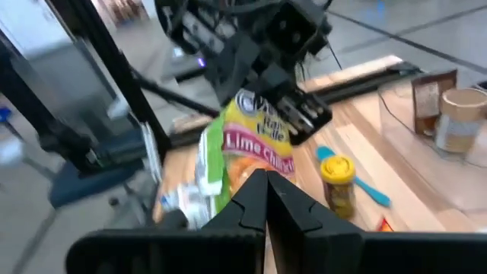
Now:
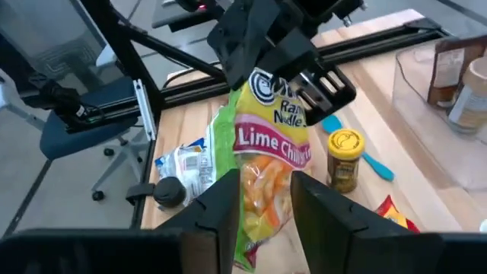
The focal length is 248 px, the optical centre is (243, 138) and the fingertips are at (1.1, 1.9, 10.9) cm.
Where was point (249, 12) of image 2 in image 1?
[236, 52]
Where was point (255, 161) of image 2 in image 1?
[240, 160]
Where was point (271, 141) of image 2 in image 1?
[254, 146]
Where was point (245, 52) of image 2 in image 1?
[232, 77]
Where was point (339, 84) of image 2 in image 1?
[319, 109]
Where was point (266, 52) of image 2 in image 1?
[251, 79]
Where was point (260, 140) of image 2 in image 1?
[245, 144]
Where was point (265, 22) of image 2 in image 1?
[249, 59]
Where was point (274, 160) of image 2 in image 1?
[257, 162]
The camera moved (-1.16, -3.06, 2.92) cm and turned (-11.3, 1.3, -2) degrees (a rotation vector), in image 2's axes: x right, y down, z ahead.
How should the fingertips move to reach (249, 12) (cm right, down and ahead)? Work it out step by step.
Match in image 1: (236, 52)
Lens distortion: small
Corrected for the turn = (236, 52) rotated by (11.3, -1.3, 2) degrees = (234, -8)
Disparity in y = -8 - 12 = -20 px
Pixels from centre = -8 - 138 = -146 px
Depth = (focal length · move down - pixels from centre · move ahead) / disparity = (248 · (-3.06) - (-146) · 2.92) / (-20) = (-758.88 - (-426.32)) / (-20) = -332.56 / (-20) = 16.6 cm
Right of the camera = (x - centre x) · depth / focal length = (249 - 243) · 16.6 / 248 = 0.4 cm
Down from the camera = (y - centre y) · depth / focal length = (12 - 138) · 16.6 / 248 = -8.4 cm
From the fingertips = (right, down, depth) - fingertips = (0.4, -8.4, 16.6) - (1.1, 1.9, 10.9) = (-0.7, -10.3, 5.7) cm
If I closed now, would that point be between the fingertips? no
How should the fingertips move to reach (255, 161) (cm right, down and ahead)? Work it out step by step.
Match in image 1: (240, 160)
Lens distortion: small
Corrected for the turn = (240, 160) rotated by (11.3, -1.3, 2) degrees = (234, 111)
Disparity in y = 111 - 161 = -50 px
Pixels from centre = 111 - 138 = -27 px
Depth = (focal length · move down - pixels from centre · move ahead) / disparity = (248 · (-3.06) - (-27) · 2.92) / (-50) = (-758.88 - (-78.84)) / (-50) = -680.04 / (-50) = 13.6 cm
Right of the camera = (x - centre x) · depth / focal length = (255 - 243) · 13.6 / 248 = 0.7 cm
Down from the camera = (y - centre y) · depth / focal length = (161 - 138) · 13.6 / 248 = 1.3 cm
From the fingertips = (right, down, depth) - fingertips = (0.7, 1.3, 13.6) - (1.1, 1.9, 10.9) = (-0.4, -0.6, 2.7) cm
If I closed now, would that point be between the fingertips? no
